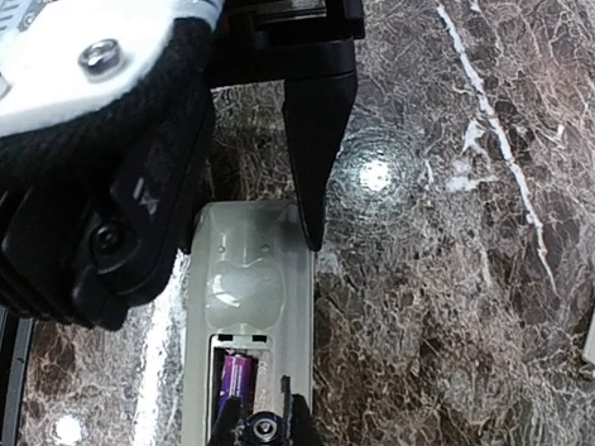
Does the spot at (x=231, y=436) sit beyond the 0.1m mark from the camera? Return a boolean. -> False
